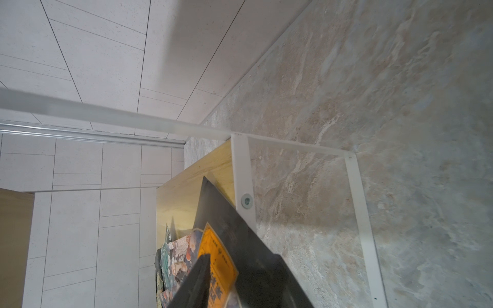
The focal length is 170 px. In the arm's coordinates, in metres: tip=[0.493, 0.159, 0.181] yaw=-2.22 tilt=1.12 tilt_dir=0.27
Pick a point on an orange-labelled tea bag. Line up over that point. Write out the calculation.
Orange-labelled tea bag: at (217, 256)
Spot straight below the gripper: (240, 261)
Error right in the image ≈ -0.011 m
Error up in the image ≈ 0.001 m
Image right, in the arm's axes = (cos(yaw), sin(yaw)) = (cos(-2.22), sin(-2.22)) = (-0.605, -0.797)
Image up, in the arm's axes = (-sin(yaw), cos(yaw)) = (0.797, -0.605)
Move = error right × image right + error up × image up = -0.011 × (-0.605, -0.797) + 0.001 × (0.797, -0.605) = (0.007, 0.008) m
New position = tip + move = (0.493, 0.159) + (0.007, 0.008) = (0.500, 0.167) m
Length of the move = √(0.007² + 0.008²) = 0.011 m
Lined up before moving (within 0.02 m)? 0.011 < 0.02, so yes
